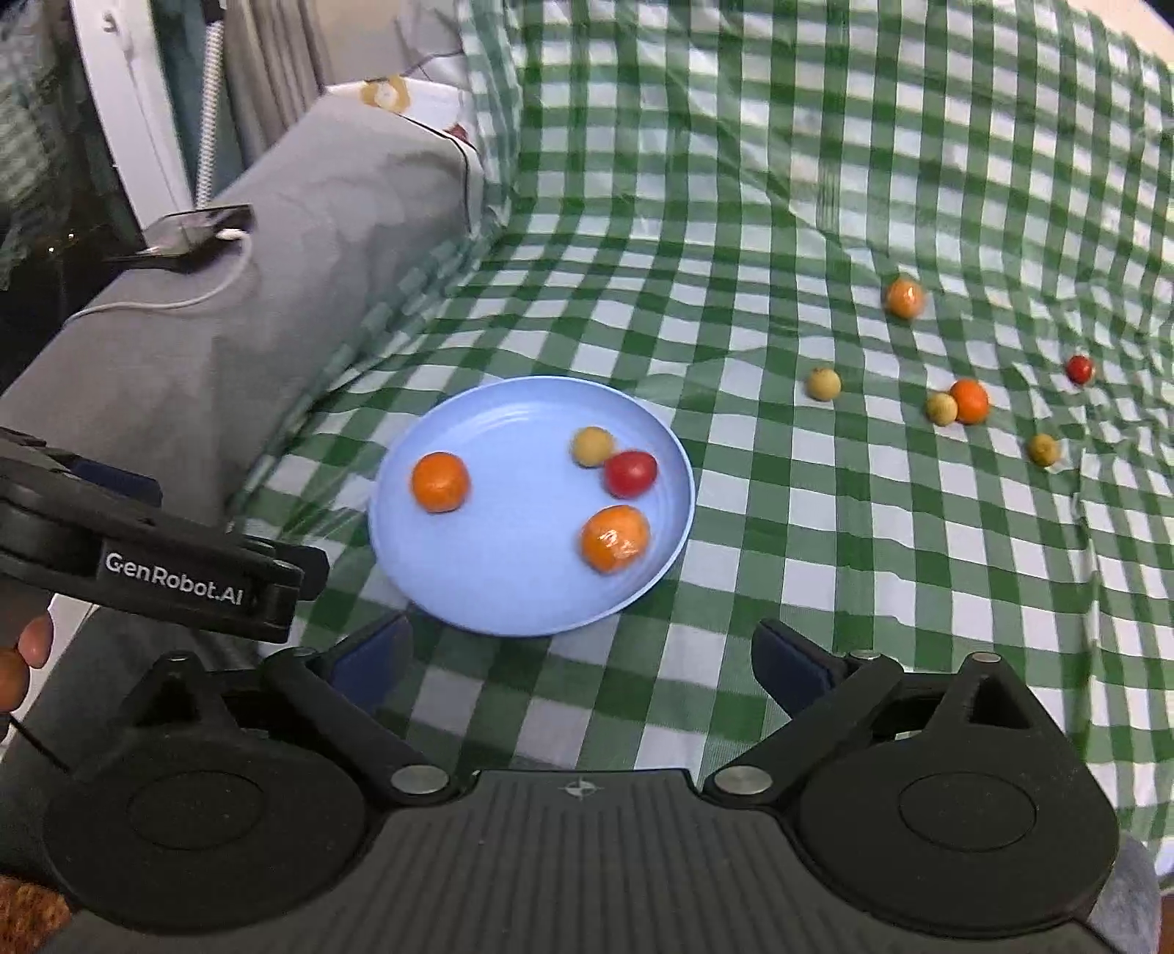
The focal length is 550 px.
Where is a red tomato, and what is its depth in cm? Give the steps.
Position in the image: (629, 472)
Endpoints: (603, 474), (656, 474)
Span in the image = 656 − 603 = 53 px
Real span ≈ 3.2 cm
Distance from the camera = focal length × real span ÷ span in the image = 550 × 3.2 ÷ 53 = 33.2 cm
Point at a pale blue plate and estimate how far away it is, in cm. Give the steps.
Position in the image: (499, 564)
Endpoints: (374, 548), (689, 464)
Span in the image = √((689 − 374)² + (548 − 464)²) = 326 px
Real span ≈ 19.7 cm
Distance from the camera = focal length × real span ÷ span in the image = 550 × 19.7 ÷ 326 = 33.2 cm
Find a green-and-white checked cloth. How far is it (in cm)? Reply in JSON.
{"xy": [711, 190], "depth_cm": 53.3}
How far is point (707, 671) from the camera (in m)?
0.277
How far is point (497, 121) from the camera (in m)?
0.500
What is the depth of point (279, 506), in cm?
34.3
